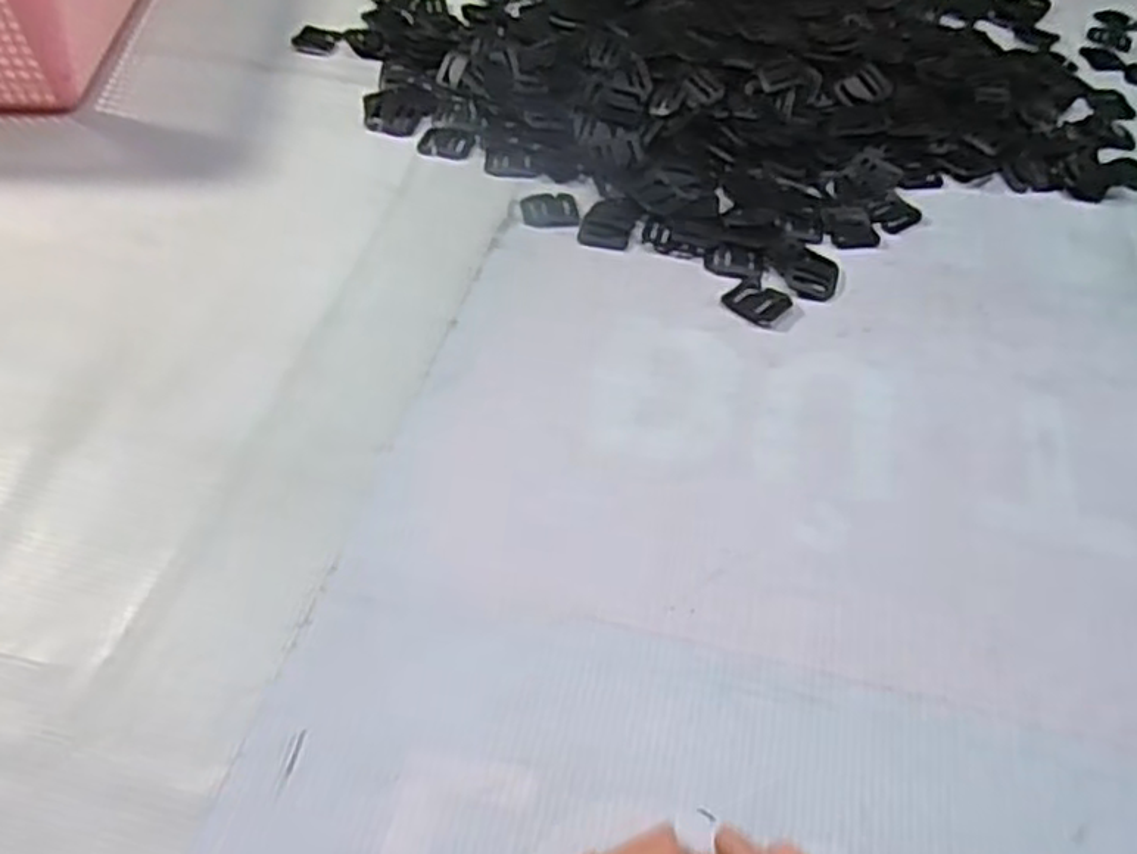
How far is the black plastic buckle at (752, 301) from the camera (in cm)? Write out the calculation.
Opposite edges: (725, 292), (786, 315)
Physical span ≈ 3.7 cm
Span in pixels = √((786 − 725)² + (315 − 292)²) = 65 px
Focal length ≈ 960 px
Depth = focal length × physical span ÷ span in pixels = 960 × 3.7 ÷ 65 = 54.6 cm
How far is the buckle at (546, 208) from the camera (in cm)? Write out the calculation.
Opposite edges: (520, 211), (578, 209)
Physical span ≈ 3.7 cm
Span in pixels = √((578 − 520)² + (211 − 209)²) = 58 px
Depth = focal length × physical span ÷ span in pixels = 960 × 3.7 ÷ 58 = 61.2 cm
